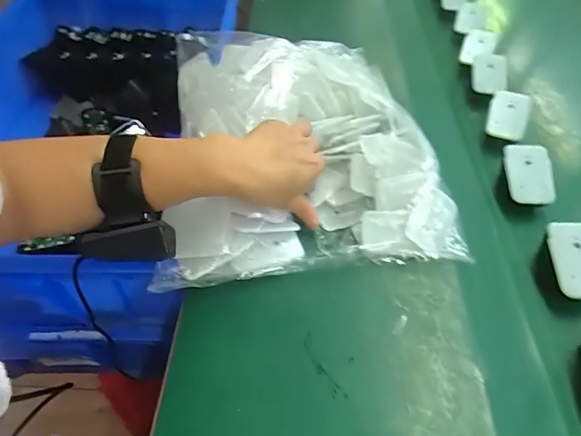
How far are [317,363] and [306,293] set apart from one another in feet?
0.198

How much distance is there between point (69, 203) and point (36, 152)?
0.148ft

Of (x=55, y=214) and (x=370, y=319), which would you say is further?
(x=370, y=319)

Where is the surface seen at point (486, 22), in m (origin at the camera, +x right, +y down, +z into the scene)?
(0.297, -0.297, 0.651)

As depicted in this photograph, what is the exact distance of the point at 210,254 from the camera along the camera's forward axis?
0.376 metres

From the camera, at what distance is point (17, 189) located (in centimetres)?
32.7

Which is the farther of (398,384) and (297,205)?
(297,205)

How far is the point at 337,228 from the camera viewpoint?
0.434m

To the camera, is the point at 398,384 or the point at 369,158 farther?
the point at 369,158

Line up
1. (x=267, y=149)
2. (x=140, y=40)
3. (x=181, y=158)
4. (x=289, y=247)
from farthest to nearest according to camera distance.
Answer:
(x=140, y=40)
(x=289, y=247)
(x=267, y=149)
(x=181, y=158)

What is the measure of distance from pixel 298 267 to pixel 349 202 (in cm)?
9.4

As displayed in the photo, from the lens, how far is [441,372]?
33.5 cm

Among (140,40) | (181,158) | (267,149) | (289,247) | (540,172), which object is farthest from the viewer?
(140,40)

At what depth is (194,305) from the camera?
0.365m

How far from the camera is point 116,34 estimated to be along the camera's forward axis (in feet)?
2.489

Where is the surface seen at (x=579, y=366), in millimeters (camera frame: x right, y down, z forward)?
(227, 116, 337)

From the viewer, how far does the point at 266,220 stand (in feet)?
1.278

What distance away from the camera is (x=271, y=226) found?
39.2 cm

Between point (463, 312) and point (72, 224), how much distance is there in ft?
1.076

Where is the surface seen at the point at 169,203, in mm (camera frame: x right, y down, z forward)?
(-101, -12, 359)

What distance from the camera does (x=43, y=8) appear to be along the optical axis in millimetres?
729

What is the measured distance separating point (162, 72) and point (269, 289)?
19.32 inches

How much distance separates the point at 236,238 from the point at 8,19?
635 mm
